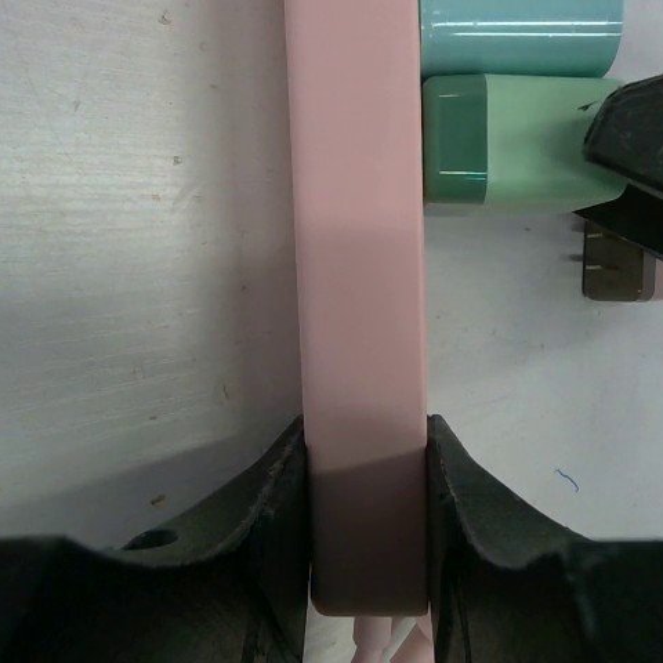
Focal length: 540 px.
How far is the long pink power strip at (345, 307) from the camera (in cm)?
11.0
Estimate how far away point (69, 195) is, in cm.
11.1
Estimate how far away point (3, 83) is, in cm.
10.2
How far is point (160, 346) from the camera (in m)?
0.125
